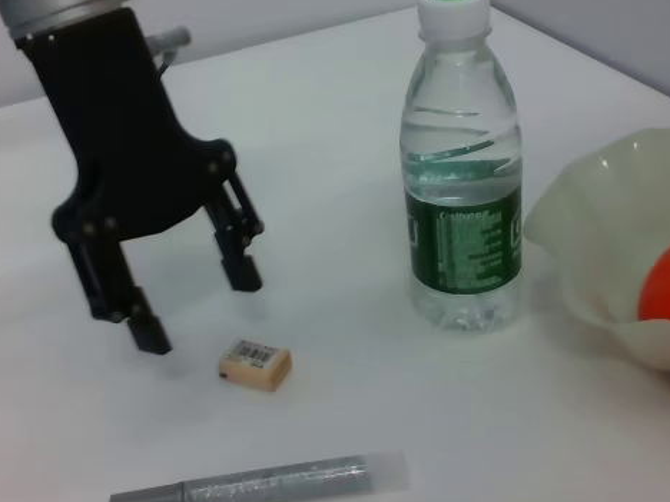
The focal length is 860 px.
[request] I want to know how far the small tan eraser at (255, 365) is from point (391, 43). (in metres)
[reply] 0.478 meters
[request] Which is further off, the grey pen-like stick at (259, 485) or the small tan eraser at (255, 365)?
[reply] the small tan eraser
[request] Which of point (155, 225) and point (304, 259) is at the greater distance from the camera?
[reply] point (304, 259)
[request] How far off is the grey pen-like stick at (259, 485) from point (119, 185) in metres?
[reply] 0.144 meters
